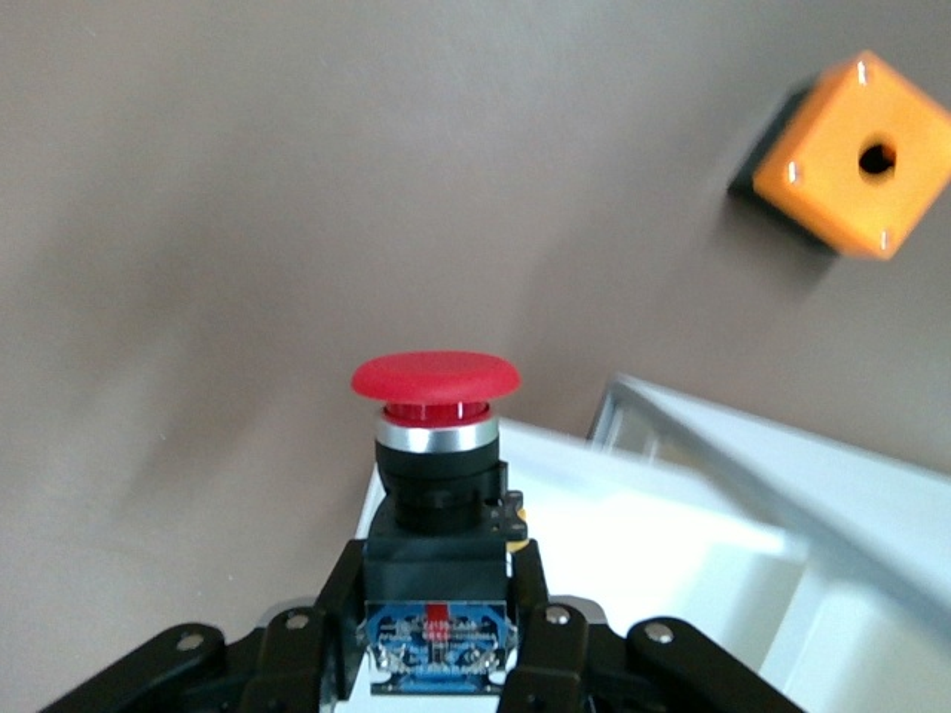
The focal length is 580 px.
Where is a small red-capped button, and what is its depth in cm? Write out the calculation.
Position in the image: (431, 389)
Opposite edges: (354, 389), (514, 389)
Size in the image = 514 - 354 = 160 px
Actual size ≈ 3.8 cm
Distance from the camera = focal length * actual size / size in the image = 580 * 3.8 / 160 = 13.8 cm
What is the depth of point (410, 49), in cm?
33.6
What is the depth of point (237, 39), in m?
0.329
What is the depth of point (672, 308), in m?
0.374
